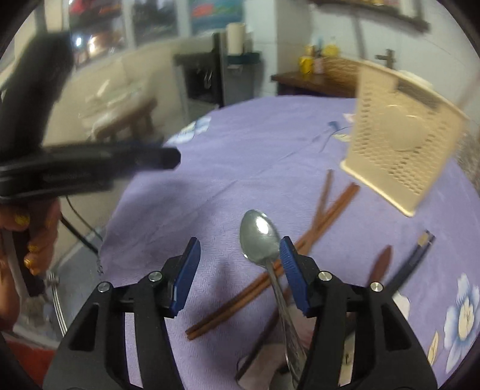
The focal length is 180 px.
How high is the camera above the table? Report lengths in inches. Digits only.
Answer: 6.0
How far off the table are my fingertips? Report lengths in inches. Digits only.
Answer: 1.3
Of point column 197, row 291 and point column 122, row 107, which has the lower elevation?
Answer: point column 197, row 291
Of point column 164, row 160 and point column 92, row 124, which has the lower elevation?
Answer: point column 92, row 124
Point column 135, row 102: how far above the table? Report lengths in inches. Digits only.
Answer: 1.0
